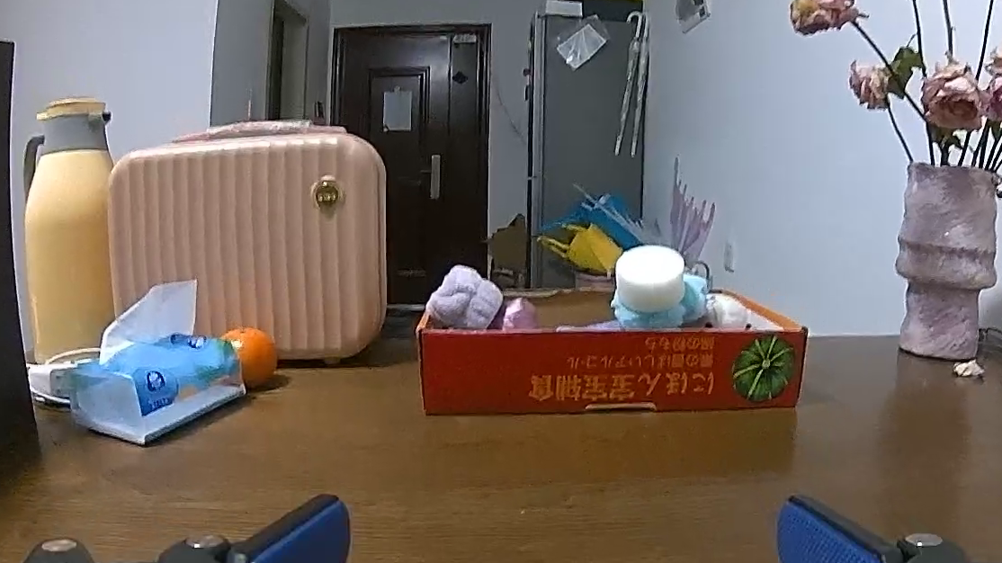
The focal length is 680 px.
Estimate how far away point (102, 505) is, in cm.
33.7
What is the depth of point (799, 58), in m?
1.546
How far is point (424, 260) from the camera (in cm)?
489.5
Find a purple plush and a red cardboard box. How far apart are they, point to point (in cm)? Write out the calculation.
Purple plush: pixel (467, 300), depth: about 55.0 cm
Red cardboard box: pixel (692, 370), depth: about 54.4 cm
Difference in the image plane: about 19.3 cm
Depth difference = 55.0 - 54.4 = 0.6 cm
Straight-line distance = sqrt(difference in the image plane^2 + depth difference^2) = sqrt(19.3^2 + 0.6^2) = 19.3 cm
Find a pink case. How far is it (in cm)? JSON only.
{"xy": [277, 223], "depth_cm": 61.6}
